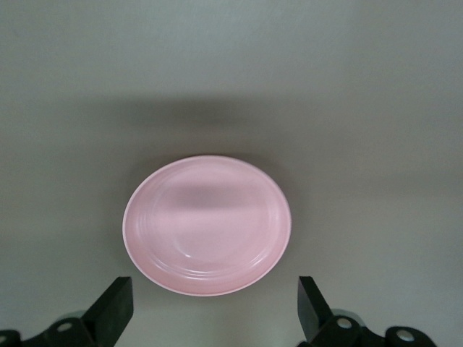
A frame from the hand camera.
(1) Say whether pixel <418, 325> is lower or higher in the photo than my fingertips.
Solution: lower
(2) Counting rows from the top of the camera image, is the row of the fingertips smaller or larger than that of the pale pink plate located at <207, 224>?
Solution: larger
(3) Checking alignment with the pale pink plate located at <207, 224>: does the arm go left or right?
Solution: left
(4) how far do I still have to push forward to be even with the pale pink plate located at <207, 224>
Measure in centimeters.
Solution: 18.7 cm
